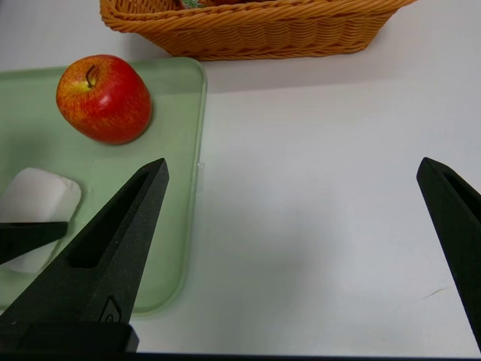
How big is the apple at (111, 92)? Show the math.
Physical size ≈ 7.4 cm
Endpoints: (76, 129), (134, 70)
Size in the image = √((134 − 76)² + (129 − 70)²) = 83 px
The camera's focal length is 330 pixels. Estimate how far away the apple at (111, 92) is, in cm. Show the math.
Distance = focal length × physical size ÷ size in the image = 330 × 7.4 ÷ 83 = 29.4 cm
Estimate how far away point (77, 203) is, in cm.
31.0
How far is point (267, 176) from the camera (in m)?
0.30
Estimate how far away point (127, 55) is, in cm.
38.9
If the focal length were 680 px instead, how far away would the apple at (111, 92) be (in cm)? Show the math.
Distance = focal length × physical size ÷ size in the image = 680 × 7.4 ÷ 83 = 60.6 cm
